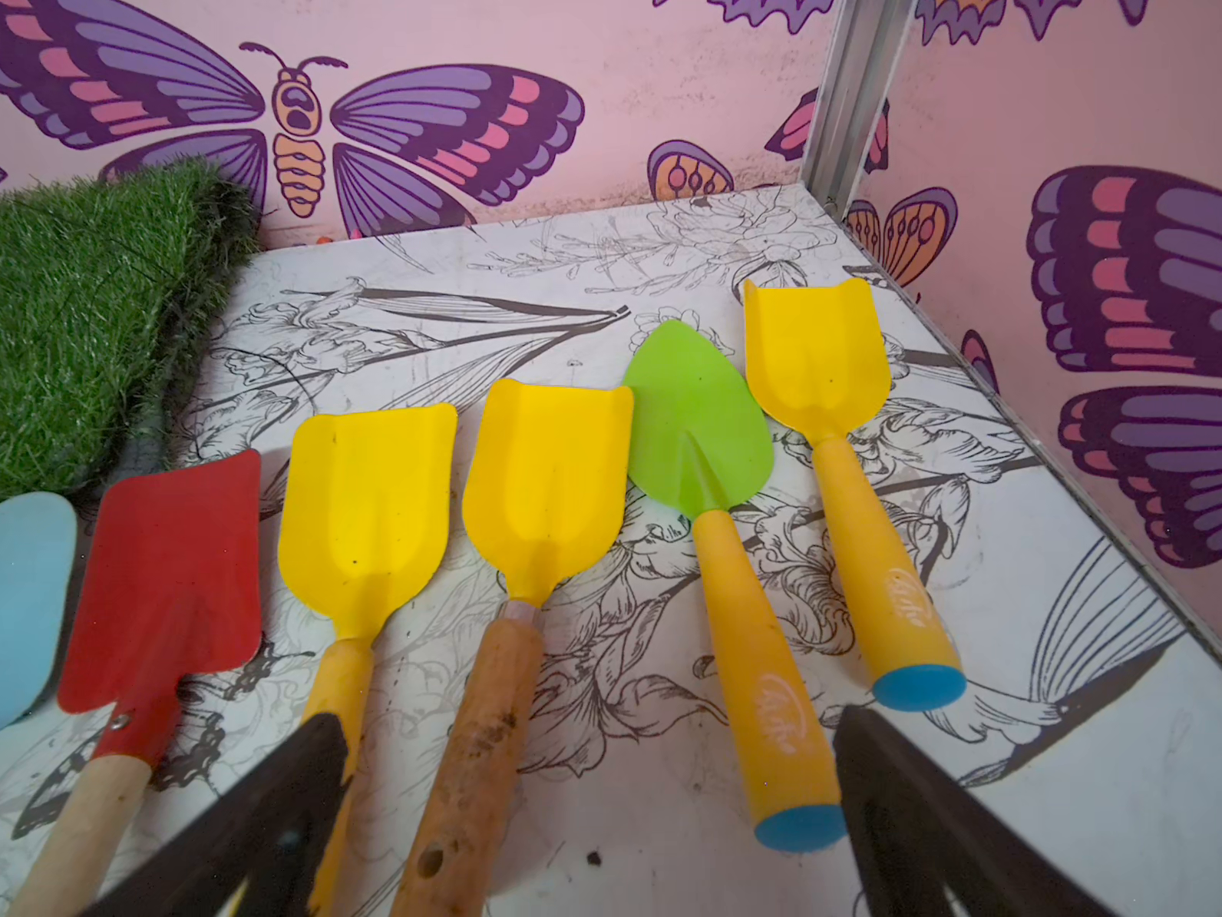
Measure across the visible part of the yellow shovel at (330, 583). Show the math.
Real size ≈ 5.2 cm
Edge pixels: (283, 577), (416, 595)
Size in pixels = √((416 − 283)² + (595 − 577)²) = 134 px
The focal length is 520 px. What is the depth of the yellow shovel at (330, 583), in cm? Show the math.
Distance = focal length × real size / size in pixels = 520 × 5.2 / 134 = 20.2 cm
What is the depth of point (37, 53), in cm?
31.0
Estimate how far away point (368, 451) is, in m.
0.230
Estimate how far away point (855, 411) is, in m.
0.250
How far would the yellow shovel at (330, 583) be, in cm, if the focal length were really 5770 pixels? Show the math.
Distance = focal length × real size / size in pixels = 5770 × 5.2 / 134 = 223.9 cm
